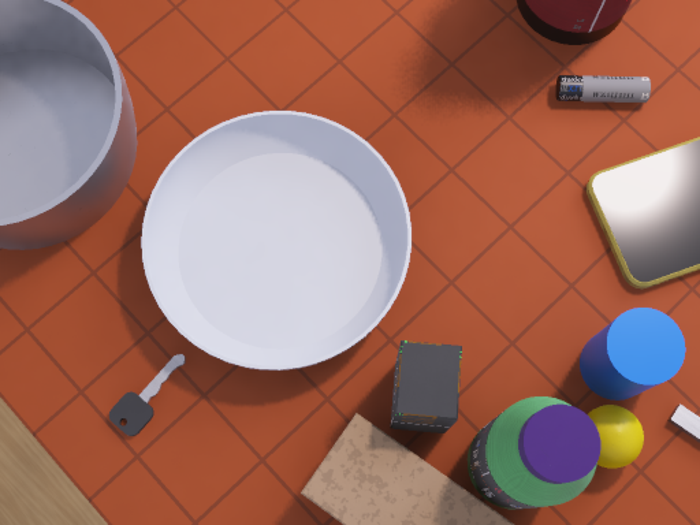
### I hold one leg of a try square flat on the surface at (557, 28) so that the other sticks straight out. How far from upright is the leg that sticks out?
89 degrees.

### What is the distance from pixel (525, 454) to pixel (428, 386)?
7.5 centimeters.

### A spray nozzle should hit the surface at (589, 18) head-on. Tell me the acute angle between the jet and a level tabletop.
0 degrees.

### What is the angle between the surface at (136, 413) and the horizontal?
0 degrees.

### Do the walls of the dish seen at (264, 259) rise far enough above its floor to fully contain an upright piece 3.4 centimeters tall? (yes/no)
No.

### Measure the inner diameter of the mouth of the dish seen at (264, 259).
13.6 centimeters.

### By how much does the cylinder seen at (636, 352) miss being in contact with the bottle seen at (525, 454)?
3.4 centimeters.

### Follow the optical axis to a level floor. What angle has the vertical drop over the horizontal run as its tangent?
75 degrees.

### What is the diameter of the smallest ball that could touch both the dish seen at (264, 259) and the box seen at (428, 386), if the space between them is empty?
1.8 centimeters.

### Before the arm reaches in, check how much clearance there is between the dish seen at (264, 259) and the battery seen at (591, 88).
10.8 centimeters.

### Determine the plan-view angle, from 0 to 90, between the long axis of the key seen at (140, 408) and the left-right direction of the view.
50 degrees.

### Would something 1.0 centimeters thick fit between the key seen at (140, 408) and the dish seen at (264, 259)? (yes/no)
Yes.

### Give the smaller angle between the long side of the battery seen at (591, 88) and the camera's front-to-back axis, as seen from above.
87 degrees.

